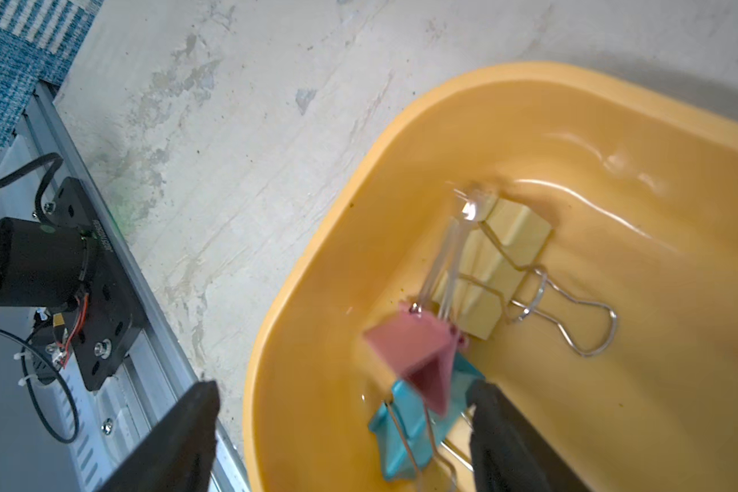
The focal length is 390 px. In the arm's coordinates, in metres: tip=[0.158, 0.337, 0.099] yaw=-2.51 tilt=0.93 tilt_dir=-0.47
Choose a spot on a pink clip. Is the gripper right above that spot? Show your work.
Pink clip: at (412, 346)
Spot straight below the gripper: (426, 385)
Error right in the image ≈ -0.005 m
Error up in the image ≈ 0.012 m
Image right, in the arm's axes = (cos(yaw), sin(yaw)) = (cos(-2.51), sin(-2.51)) = (-0.807, -0.590)
Image up, in the arm's axes = (-sin(yaw), cos(yaw)) = (0.590, -0.807)
Move = error right · image right + error up · image up = -0.005 · (-0.807, -0.590) + 0.012 · (0.590, -0.807) = (0.011, -0.007) m
Target = tip + move = (0.158, 0.337) + (0.011, -0.007) = (0.169, 0.330) m
Distance to move = √(0.011² + (-0.007)²) = 0.013 m
Lined up (within 0.02 m)? 0.013 < 0.02, so yes
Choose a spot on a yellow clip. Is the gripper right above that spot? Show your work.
Yellow clip: at (509, 253)
Spot straight below the gripper: (426, 385)
Error right in the image ≈ 0.032 m
Error up in the image ≈ 0.045 m
Image right, in the arm's axes = (cos(yaw), sin(yaw)) = (cos(-2.51), sin(-2.51)) = (-0.807, -0.590)
Image up, in the arm's axes = (-sin(yaw), cos(yaw)) = (0.590, -0.807)
Move = error right · image right + error up · image up = 0.032 · (-0.807, -0.590) + 0.045 · (0.590, -0.807) = (0.001, -0.055) m
Target = tip + move = (0.158, 0.337) + (0.001, -0.055) = (0.159, 0.282) m
Distance to move = √(0.001² + (-0.055)²) = 0.055 m
Lined up (within 0.02 m)? 0.055 ≥ 0.02, so no
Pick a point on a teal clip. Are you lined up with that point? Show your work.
Teal clip: at (393, 448)
Spot straight below the gripper: (426, 385)
Error right in the image ≈ -0.020 m
Error up in the image ≈ -0.024 m
Image right, in the arm's axes = (cos(yaw), sin(yaw)) = (cos(-2.51), sin(-2.51)) = (-0.807, -0.590)
Image up, in the arm's axes = (-sin(yaw), cos(yaw)) = (0.590, -0.807)
Move = error right · image right + error up · image up = -0.020 · (-0.807, -0.590) + (-0.024) · (0.590, -0.807) = (0.002, 0.031) m
Target = tip + move = (0.158, 0.337) + (0.002, 0.031) = (0.160, 0.368) m
Distance to move = √(0.002² + 0.031²) = 0.031 m
Lined up (within 0.02 m)? 0.031 ≥ 0.02, so no
